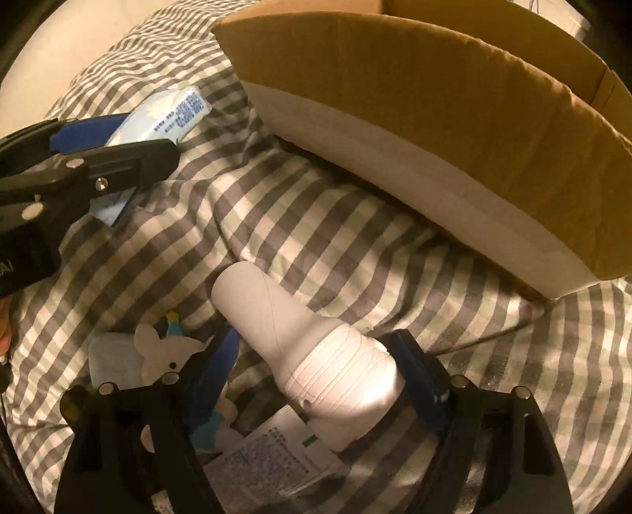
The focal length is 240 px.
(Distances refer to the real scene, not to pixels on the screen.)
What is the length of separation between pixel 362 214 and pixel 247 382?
10.6 cm

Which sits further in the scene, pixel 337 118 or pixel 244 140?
pixel 244 140

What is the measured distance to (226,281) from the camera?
11.2cm

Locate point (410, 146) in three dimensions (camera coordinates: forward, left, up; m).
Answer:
(0.069, -0.031, 0.038)

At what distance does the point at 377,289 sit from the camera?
0.392 ft

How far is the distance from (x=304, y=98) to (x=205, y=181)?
0.083 meters

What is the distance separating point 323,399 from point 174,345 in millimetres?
81

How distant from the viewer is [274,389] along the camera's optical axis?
4.24 inches

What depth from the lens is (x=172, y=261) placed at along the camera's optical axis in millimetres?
122

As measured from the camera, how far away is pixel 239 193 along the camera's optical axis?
0.128 m

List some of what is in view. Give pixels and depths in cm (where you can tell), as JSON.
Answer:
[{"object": "dolphin-shaped card", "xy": [166, 354], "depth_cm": 10.2}, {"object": "tissue pack", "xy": [173, 112]}, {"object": "white bottle", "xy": [311, 356]}, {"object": "box", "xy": [454, 131], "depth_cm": 5.1}, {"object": "printed leaflet", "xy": [268, 463]}]

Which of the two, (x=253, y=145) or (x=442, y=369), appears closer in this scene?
(x=442, y=369)

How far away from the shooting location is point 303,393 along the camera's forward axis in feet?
0.273

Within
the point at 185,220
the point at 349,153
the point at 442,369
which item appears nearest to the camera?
the point at 442,369

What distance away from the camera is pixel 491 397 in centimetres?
5.6

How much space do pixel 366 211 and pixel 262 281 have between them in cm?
6.4

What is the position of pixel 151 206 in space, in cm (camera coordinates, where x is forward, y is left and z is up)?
(12.7, 10.7, 3.7)

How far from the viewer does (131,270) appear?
11.0cm
